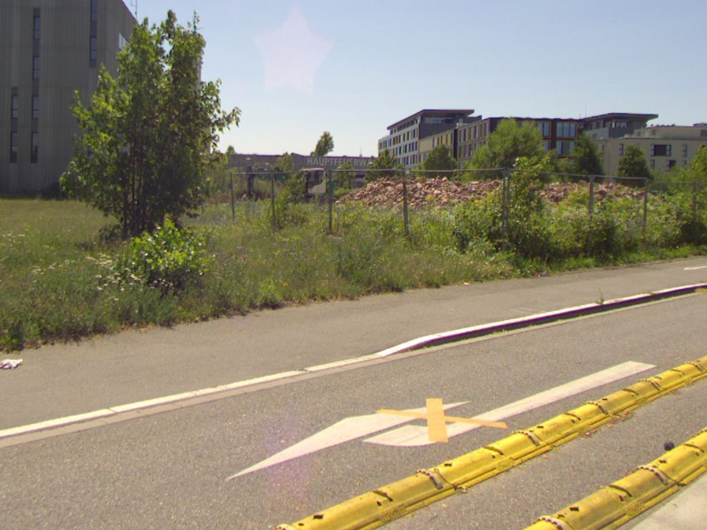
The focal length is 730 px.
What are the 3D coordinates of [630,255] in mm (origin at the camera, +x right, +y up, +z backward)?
(6320, 274, -18337)

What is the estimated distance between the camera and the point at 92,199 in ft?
50.3

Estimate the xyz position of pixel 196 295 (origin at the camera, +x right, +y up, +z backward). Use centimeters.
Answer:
(-187, -36, -855)

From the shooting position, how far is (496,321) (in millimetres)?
9017

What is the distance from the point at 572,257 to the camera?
53.2 ft

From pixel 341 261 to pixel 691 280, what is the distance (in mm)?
7212

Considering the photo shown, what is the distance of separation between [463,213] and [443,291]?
17.0 ft

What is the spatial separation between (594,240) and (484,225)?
3.31 meters

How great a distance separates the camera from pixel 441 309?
9751 millimetres

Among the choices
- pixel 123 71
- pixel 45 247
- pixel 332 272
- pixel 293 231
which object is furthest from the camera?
pixel 293 231

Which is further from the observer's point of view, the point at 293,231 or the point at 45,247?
the point at 293,231

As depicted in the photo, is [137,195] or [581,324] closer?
[581,324]

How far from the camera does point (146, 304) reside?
808 cm

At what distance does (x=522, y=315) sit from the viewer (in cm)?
953

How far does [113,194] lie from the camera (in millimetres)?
14297

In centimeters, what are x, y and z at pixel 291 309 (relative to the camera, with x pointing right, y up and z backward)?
(-79, -53, -921)

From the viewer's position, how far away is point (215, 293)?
8.76 m

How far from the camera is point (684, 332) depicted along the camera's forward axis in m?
9.17

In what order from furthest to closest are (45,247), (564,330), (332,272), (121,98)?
1. (121,98)
2. (45,247)
3. (332,272)
4. (564,330)

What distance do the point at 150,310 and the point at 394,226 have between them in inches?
451

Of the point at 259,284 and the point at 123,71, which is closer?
the point at 259,284

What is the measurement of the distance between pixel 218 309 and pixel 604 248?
39.5ft

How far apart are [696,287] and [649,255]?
5082 mm
